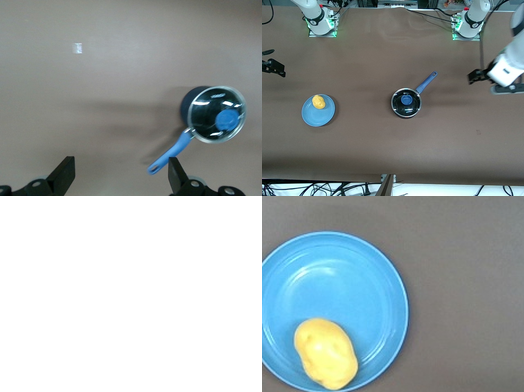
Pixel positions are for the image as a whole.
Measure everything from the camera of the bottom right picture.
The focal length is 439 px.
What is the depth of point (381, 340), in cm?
55.2
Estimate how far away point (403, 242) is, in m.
0.54
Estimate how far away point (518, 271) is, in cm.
54.2
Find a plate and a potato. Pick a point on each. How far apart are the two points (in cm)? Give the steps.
Plate: pixel (331, 276), depth ≈ 54.5 cm
Potato: pixel (325, 353), depth ≈ 52.4 cm
Difference across the image ≈ 9.6 cm
Depth difference = 54.5 - 52.4 = 2.1 cm
Total distance = sqrt(difference across the image^2 + depth difference^2) = sqrt(9.6^2 + 2.1^2) = 9.8 cm
